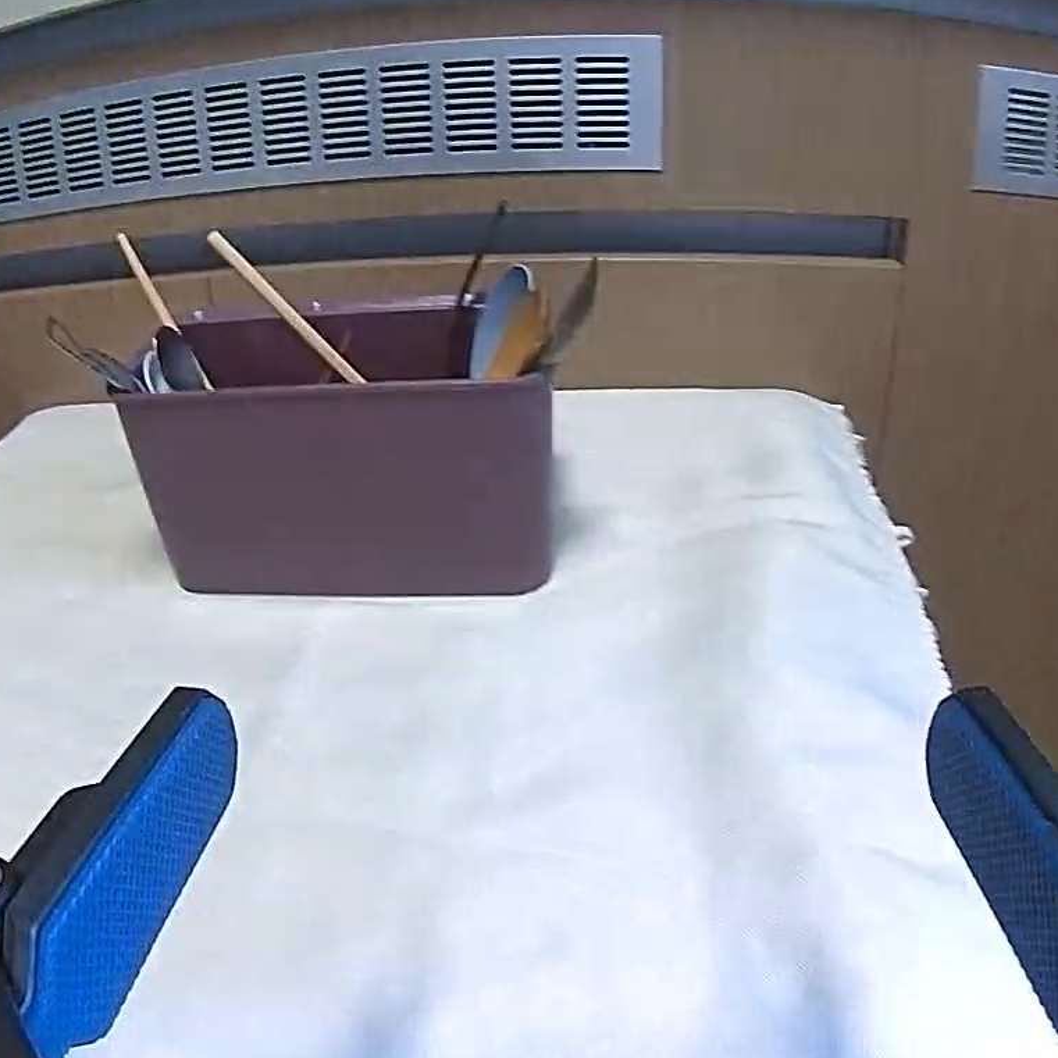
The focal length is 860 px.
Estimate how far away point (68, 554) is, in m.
0.385
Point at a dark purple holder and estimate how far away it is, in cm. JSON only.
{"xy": [295, 478], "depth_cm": 33.0}
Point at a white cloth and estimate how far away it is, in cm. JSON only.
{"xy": [581, 930], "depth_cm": 22.1}
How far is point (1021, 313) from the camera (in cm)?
50.0
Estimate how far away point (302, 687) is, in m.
0.312
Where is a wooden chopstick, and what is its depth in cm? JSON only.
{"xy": [326, 348], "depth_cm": 34.2}
